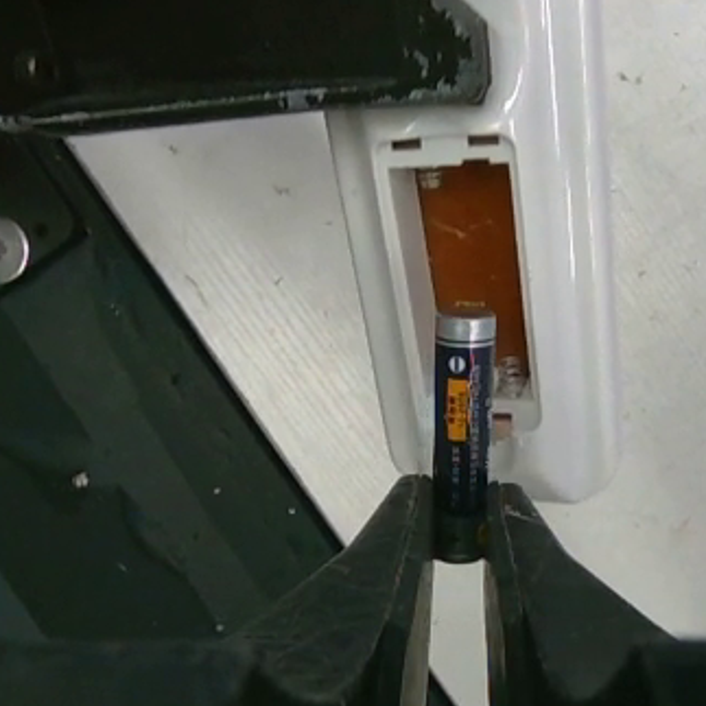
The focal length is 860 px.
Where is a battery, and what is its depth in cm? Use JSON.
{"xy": [466, 333], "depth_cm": 13.6}
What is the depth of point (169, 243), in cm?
37.7
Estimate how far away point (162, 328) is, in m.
0.379
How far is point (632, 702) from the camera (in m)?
0.033
